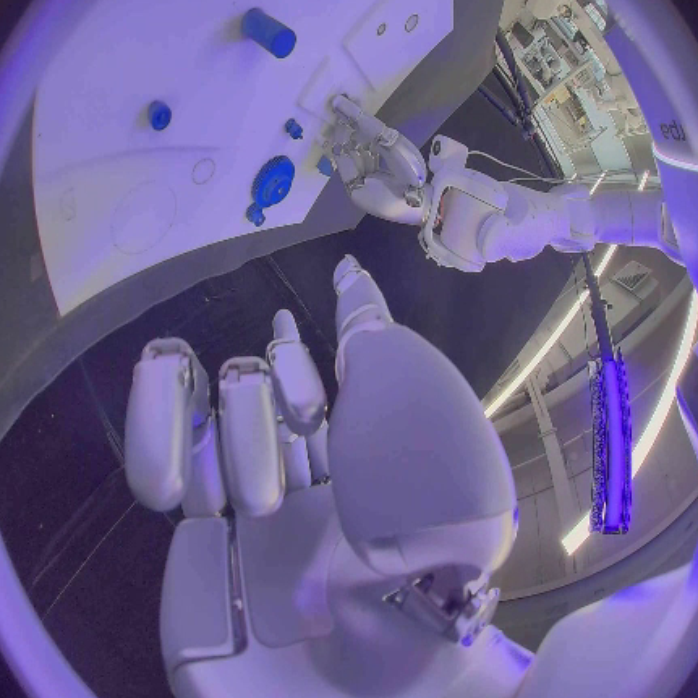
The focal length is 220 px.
From where this photo was taken, how far away is the spot at pixel <463, 302>? In mm, please. Answer in JSON. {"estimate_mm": 1023}
Need depth of the spot at pixel <323, 269> from the camera. In mm, please. Answer in JSON. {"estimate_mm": 945}
I need to know if the spot at pixel <243, 196> is closer than 100 mm to the camera. Answer in JSON. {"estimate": false}
From where this photo was taken, how far away is the spot at pixel <522, 491>? In mm, please. Answer in JSON. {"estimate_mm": 2010}
how far away is the spot at pixel <441, 336> from the camera in this shot
In mm, please. Answer in JSON. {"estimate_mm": 1065}
What's the length of the vector from the spot at pixel <463, 302> to the spot at pixel <441, 336>? In mm, please. Answer in JSON. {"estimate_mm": 186}
Give me the depth of the spot at pixel <509, 433>. In mm, please. Answer in JSON. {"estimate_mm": 2463}
